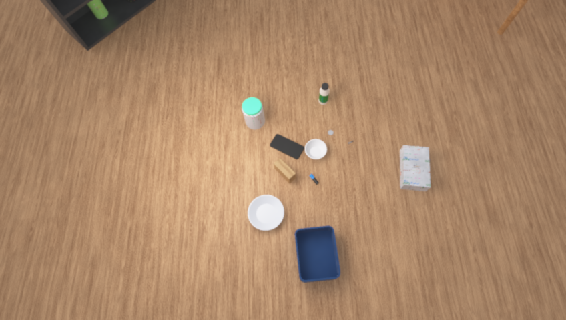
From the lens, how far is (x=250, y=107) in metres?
1.445

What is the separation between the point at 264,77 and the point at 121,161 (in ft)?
2.442

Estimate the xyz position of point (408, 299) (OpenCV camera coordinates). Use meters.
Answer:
(0.453, 0.503, 1.272)

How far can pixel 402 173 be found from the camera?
1.423m

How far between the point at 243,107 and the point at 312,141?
0.322 meters

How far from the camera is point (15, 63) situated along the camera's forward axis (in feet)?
5.774

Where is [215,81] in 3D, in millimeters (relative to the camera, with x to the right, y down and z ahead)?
(-321, -372, 1668)

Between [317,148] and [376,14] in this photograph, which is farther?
[376,14]

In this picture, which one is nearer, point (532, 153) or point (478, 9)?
point (532, 153)

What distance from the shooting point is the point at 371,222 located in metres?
1.383

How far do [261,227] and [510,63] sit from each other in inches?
54.26

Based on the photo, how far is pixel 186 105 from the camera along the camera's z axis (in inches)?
63.97

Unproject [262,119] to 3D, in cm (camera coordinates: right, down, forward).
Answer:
(-8.8, -17.7, 151.2)

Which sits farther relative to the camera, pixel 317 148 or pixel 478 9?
pixel 478 9

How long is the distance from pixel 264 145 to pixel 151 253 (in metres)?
0.632

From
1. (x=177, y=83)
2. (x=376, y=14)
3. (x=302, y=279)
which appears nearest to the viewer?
(x=302, y=279)

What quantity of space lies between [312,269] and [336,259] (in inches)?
4.10

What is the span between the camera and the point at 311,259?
1.336 m

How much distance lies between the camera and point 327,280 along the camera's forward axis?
130.6 centimetres

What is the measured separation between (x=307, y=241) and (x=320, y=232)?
0.198 ft

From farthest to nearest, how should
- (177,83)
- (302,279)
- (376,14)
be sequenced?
1. (376,14)
2. (177,83)
3. (302,279)

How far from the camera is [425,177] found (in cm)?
138.6

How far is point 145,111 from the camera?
1.622 m
